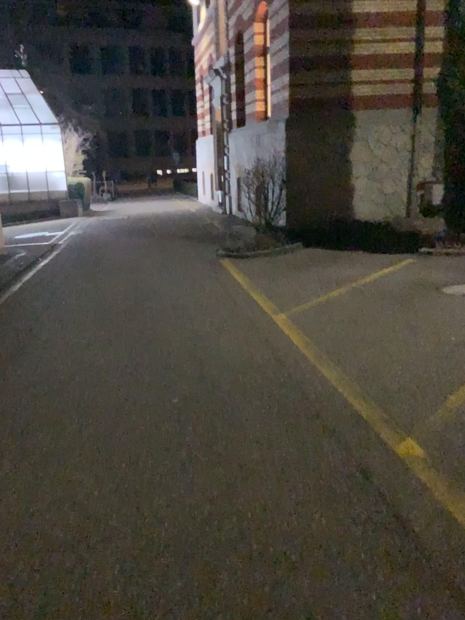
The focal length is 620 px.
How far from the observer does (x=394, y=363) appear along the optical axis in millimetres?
4710

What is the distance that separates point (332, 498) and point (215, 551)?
2.18ft

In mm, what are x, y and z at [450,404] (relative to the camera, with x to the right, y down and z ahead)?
(1355, 590, 3897)

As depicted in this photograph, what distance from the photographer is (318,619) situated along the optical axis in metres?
2.13

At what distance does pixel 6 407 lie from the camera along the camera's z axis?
4.29 meters

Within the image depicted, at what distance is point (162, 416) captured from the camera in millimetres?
4003

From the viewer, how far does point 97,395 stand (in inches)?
174

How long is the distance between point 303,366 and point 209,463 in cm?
168

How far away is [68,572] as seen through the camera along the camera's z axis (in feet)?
7.97

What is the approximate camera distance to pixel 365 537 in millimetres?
2592

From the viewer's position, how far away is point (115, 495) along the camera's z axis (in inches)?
118

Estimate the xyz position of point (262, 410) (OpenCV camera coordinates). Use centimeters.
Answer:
(19, 65, 402)

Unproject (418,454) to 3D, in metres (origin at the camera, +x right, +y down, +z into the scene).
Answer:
(0.98, 0.76, 3.30)

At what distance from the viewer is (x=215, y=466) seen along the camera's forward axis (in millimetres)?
3281

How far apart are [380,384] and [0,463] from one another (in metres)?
2.53
